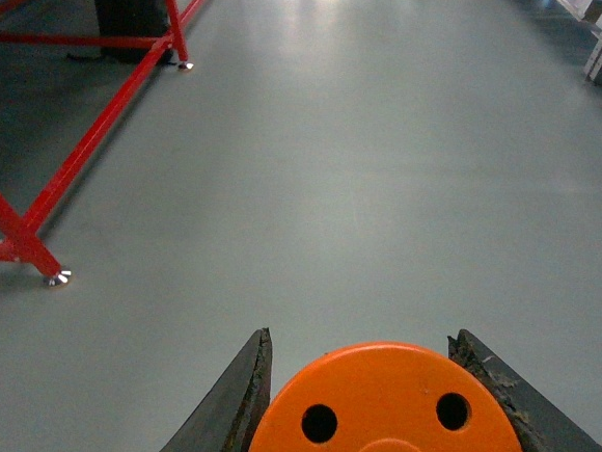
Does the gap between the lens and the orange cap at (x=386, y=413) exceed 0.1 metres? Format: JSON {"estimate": false}
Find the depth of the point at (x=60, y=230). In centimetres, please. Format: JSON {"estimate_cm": 149.4}
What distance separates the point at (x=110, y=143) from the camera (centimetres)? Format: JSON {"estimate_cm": 185.4}
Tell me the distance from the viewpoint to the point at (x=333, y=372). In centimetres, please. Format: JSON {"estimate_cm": 7.1}
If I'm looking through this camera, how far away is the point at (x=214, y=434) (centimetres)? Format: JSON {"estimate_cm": 6.4}
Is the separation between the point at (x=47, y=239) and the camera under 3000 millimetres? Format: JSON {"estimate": true}
